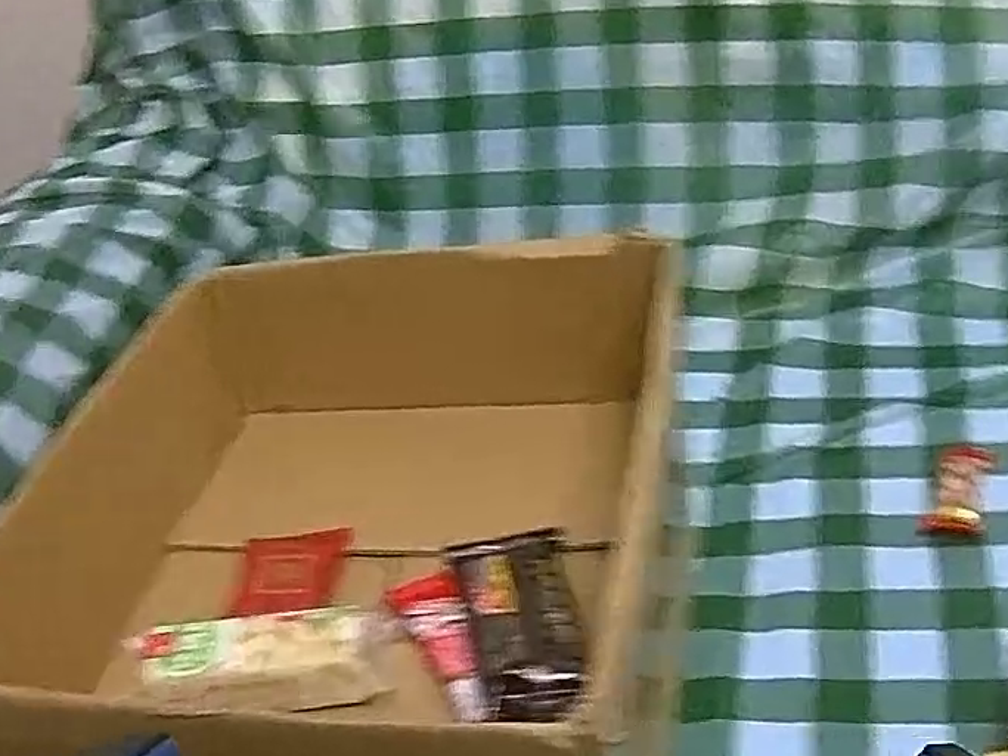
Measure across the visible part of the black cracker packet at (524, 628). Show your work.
Real span: about 4.4 cm
Opposite edges: (475, 640), (578, 616)
Span in the image = sqrt((578 - 475)^2 + (640 - 616)^2) = 106 px
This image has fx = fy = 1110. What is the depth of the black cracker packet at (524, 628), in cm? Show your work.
Distance from the camera = focal length * real span / span in the image = 1110 * 4.4 / 106 = 46.1 cm
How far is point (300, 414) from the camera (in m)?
0.668
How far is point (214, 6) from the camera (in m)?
0.779
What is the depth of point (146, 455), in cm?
56.3
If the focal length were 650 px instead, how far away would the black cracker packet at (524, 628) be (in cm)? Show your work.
Distance from the camera = focal length * real span / span in the image = 650 * 4.4 / 106 = 27.0 cm
